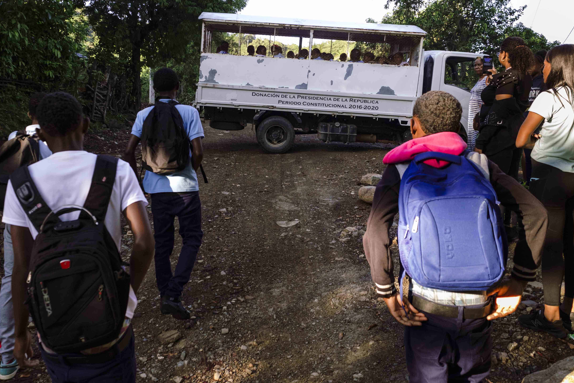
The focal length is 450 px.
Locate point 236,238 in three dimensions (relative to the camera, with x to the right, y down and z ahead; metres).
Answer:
(-0.57, 0.53, 5.13)

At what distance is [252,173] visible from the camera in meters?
7.93

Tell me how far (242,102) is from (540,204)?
7.85 metres

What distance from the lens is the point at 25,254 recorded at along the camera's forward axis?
162cm

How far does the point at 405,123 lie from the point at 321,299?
6612 millimetres

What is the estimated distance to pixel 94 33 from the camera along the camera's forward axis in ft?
45.0

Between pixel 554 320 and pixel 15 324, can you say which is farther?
pixel 554 320

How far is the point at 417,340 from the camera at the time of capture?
165 centimetres

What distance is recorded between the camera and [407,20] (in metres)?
15.4

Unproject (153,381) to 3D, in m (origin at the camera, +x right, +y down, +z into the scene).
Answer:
(-0.82, 1.17, 2.78)

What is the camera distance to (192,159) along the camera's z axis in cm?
326

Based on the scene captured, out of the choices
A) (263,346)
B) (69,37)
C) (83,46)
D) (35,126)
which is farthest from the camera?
(83,46)

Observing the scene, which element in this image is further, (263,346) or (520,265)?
(263,346)

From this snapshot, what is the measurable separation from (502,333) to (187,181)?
2.41 m

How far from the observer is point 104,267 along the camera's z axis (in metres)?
1.41

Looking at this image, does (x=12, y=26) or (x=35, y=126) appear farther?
(x=12, y=26)

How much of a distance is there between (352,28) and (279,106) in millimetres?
2093

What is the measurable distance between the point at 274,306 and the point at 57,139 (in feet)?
7.90

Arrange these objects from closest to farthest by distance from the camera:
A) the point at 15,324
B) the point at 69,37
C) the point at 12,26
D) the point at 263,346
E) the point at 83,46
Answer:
the point at 15,324 → the point at 263,346 → the point at 12,26 → the point at 69,37 → the point at 83,46

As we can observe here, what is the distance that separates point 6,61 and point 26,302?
8725mm

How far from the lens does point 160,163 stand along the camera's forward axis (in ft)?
10.1

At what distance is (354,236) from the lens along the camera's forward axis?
5.05 m

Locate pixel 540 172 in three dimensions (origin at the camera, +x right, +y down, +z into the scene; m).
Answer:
(1.54, -0.11, 2.70)
